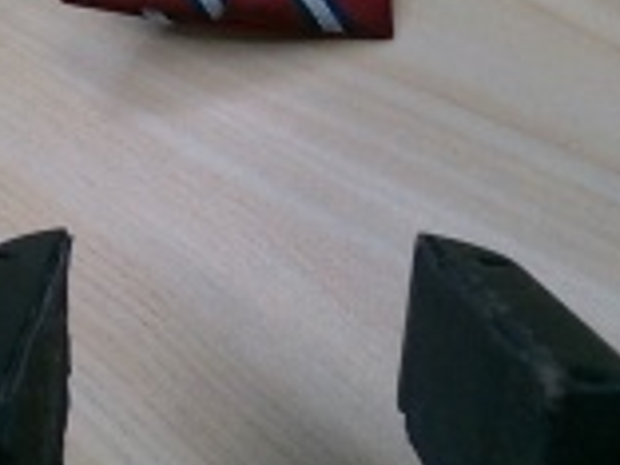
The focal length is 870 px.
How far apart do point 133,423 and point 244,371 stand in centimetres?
2.0

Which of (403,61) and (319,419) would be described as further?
(403,61)

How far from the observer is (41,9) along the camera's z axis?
0.602 ft

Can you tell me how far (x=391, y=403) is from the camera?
0.142 m

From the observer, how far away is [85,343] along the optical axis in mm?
148

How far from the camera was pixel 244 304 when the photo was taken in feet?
0.493

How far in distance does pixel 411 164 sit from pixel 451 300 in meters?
0.072

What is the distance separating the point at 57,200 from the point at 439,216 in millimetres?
70

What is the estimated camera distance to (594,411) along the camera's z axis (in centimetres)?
7.3

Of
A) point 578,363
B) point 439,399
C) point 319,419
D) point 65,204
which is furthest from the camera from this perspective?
point 65,204

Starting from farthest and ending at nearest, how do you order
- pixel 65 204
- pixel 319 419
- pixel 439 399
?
pixel 65 204 > pixel 319 419 > pixel 439 399

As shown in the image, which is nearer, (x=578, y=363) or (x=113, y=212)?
(x=578, y=363)

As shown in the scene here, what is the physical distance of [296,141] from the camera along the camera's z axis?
165 millimetres

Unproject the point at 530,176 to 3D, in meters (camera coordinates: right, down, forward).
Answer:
(0.037, -0.010, 0.159)

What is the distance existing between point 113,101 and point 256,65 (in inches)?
1.16

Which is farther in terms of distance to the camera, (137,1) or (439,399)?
(137,1)

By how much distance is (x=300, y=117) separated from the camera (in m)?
0.167

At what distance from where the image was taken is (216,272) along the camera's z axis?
153 mm

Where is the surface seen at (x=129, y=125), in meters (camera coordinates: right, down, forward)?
(-0.036, -0.021, 0.168)

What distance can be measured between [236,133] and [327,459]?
0.064m

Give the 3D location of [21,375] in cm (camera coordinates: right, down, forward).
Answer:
(-2.5, 1.2, 7.1)

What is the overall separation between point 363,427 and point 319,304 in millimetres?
22

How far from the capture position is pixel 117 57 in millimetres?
176
